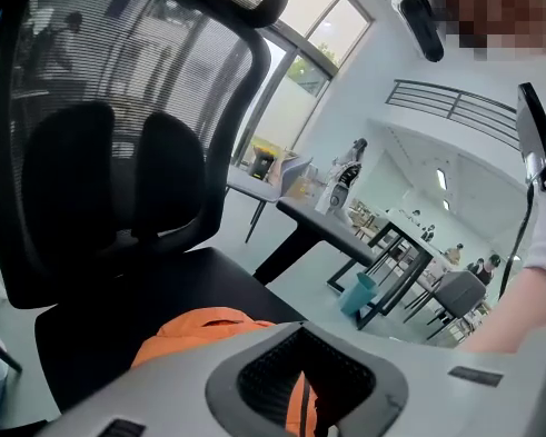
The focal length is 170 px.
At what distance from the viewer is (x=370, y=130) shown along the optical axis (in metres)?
3.570

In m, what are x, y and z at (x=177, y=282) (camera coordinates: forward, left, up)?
(0.355, 0.224, -0.141)

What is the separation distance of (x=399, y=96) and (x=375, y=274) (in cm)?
408.6

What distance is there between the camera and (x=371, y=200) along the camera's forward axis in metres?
5.345

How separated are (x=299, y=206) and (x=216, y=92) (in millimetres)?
313

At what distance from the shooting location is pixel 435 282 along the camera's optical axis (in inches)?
44.92

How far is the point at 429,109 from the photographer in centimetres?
223.2

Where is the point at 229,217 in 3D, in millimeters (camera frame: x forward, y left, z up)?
(1707, 436, 14)

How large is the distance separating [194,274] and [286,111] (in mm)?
3600

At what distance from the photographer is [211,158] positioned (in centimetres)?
37.7

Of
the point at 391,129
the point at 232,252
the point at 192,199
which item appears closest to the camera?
the point at 192,199

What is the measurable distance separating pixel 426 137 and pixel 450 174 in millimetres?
1820

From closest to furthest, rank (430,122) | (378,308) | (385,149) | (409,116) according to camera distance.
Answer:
(378,308)
(430,122)
(409,116)
(385,149)

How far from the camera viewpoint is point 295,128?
338.9 cm

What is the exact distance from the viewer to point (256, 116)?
3.020 metres

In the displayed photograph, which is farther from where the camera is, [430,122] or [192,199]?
[430,122]

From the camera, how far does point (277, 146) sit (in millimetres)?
3480

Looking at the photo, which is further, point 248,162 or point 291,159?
point 248,162

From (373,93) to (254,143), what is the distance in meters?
2.951

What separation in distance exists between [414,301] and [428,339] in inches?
20.03

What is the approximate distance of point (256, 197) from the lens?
119.4cm

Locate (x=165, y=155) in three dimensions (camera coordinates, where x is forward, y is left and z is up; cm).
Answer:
(28.4, 19.7, 11.6)

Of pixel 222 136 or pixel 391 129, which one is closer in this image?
pixel 222 136
